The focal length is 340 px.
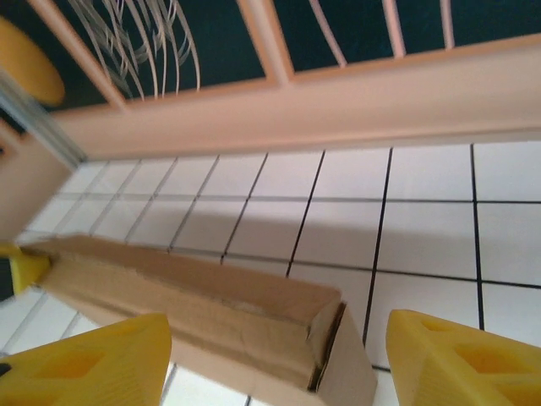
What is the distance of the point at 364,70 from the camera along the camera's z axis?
441mm

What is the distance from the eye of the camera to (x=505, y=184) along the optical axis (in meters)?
0.377

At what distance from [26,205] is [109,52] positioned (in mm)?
416

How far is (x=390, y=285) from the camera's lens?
13.75 inches

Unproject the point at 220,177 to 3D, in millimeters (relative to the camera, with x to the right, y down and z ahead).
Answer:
(-85, -50, 569)

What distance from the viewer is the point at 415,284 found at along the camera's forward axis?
341 mm

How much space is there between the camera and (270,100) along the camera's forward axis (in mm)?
525

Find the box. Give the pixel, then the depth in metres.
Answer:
(194, 313), 0.209 metres

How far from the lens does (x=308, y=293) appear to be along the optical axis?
186 mm

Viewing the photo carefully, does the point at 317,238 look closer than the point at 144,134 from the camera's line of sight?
Yes

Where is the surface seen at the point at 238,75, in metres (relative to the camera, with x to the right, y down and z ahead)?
(-0.048, -0.200, 0.509)

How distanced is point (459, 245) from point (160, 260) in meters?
0.300

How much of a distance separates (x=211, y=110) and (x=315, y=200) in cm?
25.7

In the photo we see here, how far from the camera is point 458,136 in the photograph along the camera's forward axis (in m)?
0.445

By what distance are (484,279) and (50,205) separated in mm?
795

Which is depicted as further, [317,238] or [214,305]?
[317,238]

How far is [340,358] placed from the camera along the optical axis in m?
0.192

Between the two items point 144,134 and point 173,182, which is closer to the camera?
point 173,182
